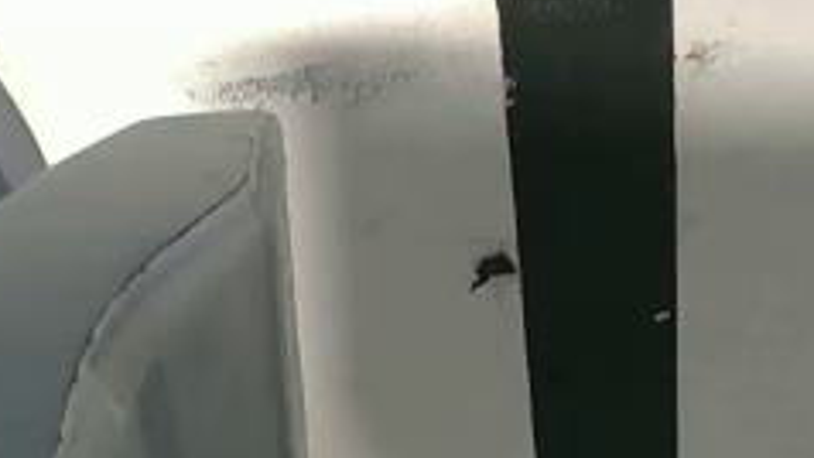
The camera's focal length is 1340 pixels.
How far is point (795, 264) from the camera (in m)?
0.17
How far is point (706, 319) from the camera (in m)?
0.17
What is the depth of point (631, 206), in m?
0.17
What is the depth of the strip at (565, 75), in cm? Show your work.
True span ≈ 1.9 cm
Edges: (506, 77), (673, 72)
Span in pixels = sqrt((673 - 506)^2 + (77 - 72)^2) = 167 px
Depth = focal length * true span / span in pixels = 1340 * 1.9 / 167 = 15.2 cm
